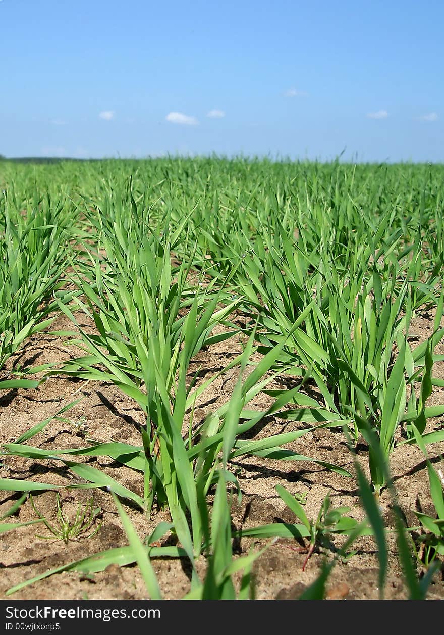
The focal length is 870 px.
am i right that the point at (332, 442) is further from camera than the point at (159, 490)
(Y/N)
Y
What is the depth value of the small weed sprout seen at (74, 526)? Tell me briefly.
Roughly 71.8 cm.
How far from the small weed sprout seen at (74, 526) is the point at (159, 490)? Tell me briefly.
About 7.7 cm apart.
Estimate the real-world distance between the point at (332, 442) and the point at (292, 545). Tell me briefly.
About 17.3 cm apart.
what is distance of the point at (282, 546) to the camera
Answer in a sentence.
It's roughly 70.9 cm from the lens.
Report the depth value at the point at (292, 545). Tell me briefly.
Close to 71.1 cm.
